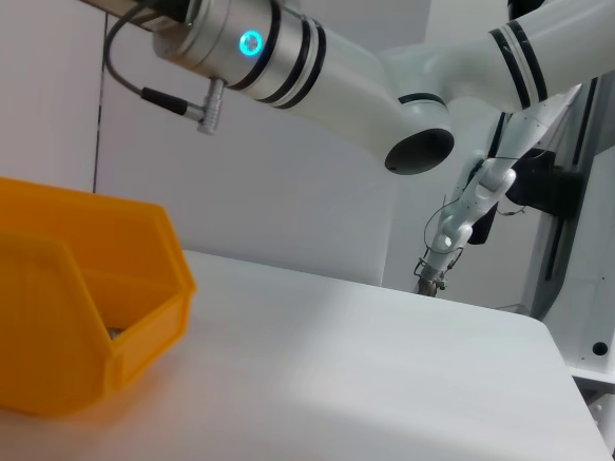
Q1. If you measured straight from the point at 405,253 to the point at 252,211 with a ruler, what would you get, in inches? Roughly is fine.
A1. roughly 67 inches

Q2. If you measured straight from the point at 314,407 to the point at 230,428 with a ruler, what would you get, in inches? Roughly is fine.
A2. roughly 3 inches

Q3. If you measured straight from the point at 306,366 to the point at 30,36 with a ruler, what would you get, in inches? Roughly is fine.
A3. roughly 18 inches

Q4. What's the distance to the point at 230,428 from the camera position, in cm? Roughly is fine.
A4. roughly 42 centimeters

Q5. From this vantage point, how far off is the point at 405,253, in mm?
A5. roughly 2472 millimeters

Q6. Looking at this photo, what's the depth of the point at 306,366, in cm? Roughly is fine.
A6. roughly 53 centimeters

